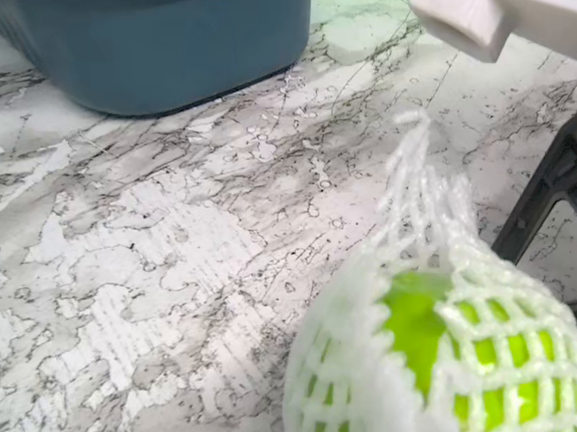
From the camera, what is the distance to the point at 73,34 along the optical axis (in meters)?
0.25

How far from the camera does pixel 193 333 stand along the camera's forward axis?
18.9cm

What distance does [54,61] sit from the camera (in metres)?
0.27

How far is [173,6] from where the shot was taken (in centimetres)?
24.6

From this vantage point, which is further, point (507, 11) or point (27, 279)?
point (27, 279)

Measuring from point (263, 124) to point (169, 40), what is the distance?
0.05 metres

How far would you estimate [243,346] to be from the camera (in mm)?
183

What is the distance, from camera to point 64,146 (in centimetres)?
26.6

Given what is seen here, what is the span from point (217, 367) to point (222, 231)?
6.2cm

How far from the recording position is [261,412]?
0.17m

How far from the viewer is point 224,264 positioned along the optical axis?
0.21m

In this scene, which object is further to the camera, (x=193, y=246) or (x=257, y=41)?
(x=257, y=41)

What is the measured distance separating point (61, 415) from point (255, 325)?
0.209 feet

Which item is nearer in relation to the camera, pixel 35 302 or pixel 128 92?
pixel 35 302

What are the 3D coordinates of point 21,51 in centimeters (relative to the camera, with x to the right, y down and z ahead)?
(-12.9, -7.5, 30.6)

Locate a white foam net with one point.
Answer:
[357,411]

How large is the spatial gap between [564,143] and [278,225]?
4.95 inches

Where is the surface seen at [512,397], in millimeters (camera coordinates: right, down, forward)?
(42, 32, 83)
